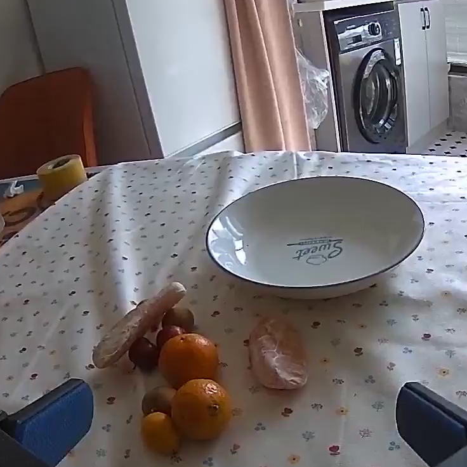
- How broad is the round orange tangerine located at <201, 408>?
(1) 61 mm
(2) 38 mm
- (2)
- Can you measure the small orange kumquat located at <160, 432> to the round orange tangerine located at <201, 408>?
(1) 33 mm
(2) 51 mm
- (1)
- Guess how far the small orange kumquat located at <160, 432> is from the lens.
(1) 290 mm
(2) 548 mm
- (1)
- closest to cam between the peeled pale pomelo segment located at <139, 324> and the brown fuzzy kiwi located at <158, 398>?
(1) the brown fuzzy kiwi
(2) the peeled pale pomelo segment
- (1)
